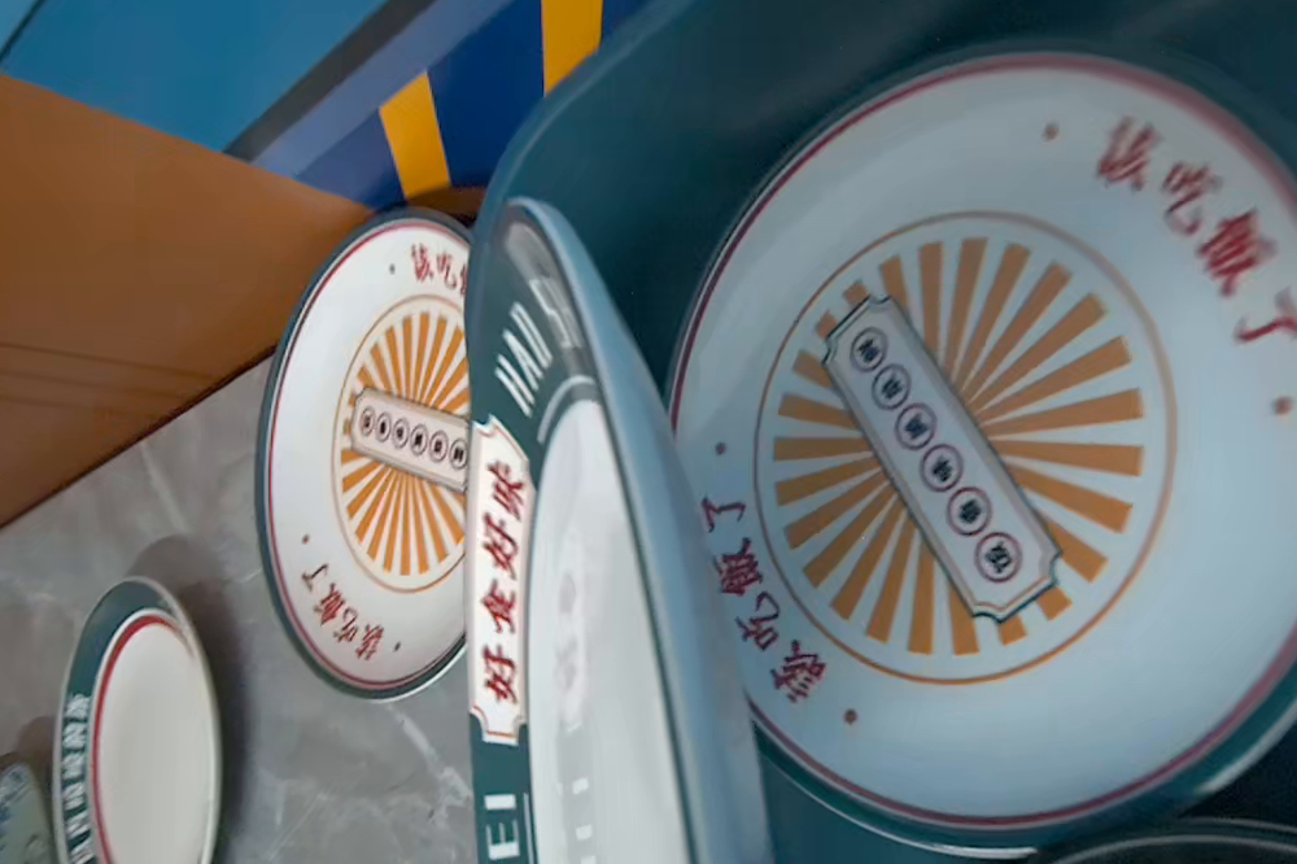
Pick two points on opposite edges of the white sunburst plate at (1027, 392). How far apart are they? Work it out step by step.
Physical span: about 16.2 cm
Edges: (934, 69), (1157, 800)
Apparent span = sqrt((1157 - 934)^2 + (800 - 69)^2) = 764 px
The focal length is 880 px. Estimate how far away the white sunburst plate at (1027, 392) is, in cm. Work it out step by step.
Distance = focal length * physical span / apparent span = 880 * 16.2 / 764 = 18.7 cm
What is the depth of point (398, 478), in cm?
35.8
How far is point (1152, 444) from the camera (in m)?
0.186
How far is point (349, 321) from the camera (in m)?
0.380
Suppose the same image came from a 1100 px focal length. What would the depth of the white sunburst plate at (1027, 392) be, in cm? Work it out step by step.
Distance = focal length * physical span / apparent span = 1100 * 16.2 / 764 = 23.3 cm
